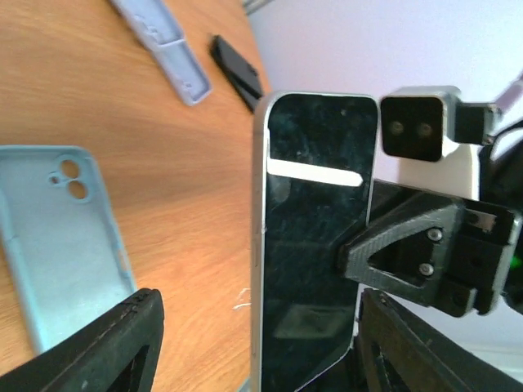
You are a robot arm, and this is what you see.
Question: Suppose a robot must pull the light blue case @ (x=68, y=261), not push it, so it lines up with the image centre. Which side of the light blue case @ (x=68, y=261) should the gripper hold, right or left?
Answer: right

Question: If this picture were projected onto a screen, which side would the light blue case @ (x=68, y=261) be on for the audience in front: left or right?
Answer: left

